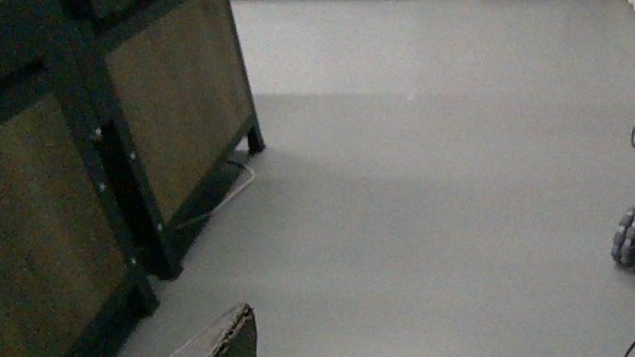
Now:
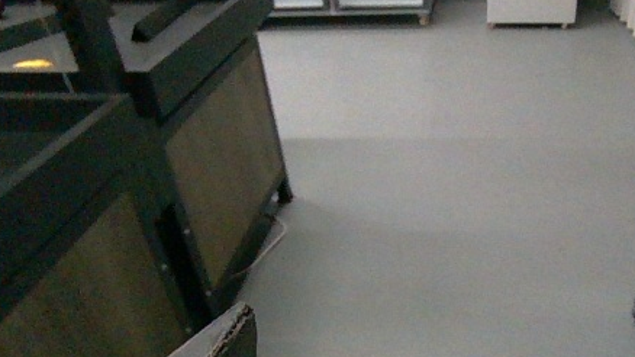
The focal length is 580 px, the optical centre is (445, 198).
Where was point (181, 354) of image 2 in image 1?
on the gripper
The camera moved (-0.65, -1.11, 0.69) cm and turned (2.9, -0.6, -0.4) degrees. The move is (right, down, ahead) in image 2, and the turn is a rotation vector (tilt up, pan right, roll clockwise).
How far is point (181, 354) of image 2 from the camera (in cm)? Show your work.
Same point in image 1: it moves with the camera, so can't triangulate
Estimated depth ~ 8.3 cm
